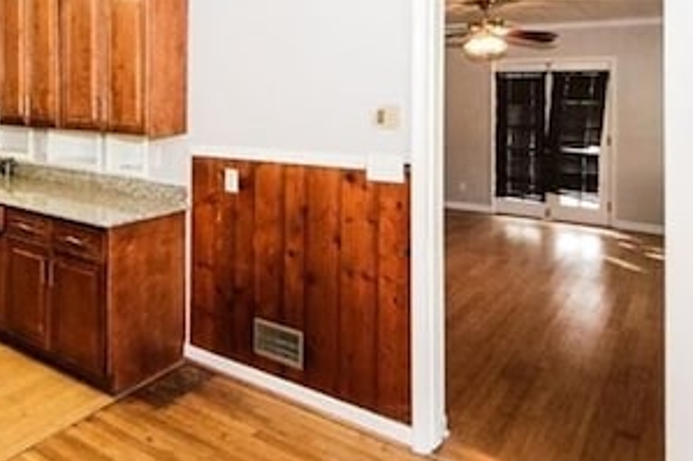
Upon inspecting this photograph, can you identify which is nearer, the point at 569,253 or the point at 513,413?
the point at 513,413

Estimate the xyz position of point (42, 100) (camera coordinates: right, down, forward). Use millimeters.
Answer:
(-1870, -810, 4431)

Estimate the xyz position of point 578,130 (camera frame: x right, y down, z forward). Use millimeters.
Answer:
(2866, -1229, 10621)

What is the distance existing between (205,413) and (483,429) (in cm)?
133

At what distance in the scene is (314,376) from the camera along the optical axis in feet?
12.3

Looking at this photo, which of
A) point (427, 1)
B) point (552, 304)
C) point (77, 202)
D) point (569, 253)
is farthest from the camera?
point (569, 253)

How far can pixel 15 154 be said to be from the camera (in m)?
5.28

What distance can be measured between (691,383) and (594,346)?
97.4 inches

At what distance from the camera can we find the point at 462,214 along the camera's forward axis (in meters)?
11.0

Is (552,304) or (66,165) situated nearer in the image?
(66,165)

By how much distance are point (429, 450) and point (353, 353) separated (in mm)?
565

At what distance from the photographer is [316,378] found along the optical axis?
3.75m

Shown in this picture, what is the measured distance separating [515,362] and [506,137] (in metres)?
6.82

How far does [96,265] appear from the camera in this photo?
366cm

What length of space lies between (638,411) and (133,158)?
3.08m

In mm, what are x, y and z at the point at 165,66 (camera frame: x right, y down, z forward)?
(-978, -881, 3997)

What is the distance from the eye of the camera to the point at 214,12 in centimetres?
404

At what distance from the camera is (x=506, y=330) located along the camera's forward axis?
5.42 m

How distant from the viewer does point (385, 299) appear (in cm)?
351

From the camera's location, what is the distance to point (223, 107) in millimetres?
4019

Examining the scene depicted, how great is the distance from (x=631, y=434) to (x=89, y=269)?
2.74 metres

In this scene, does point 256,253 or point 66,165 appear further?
point 66,165

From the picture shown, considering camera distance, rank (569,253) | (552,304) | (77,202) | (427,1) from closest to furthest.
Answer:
(427,1), (77,202), (552,304), (569,253)
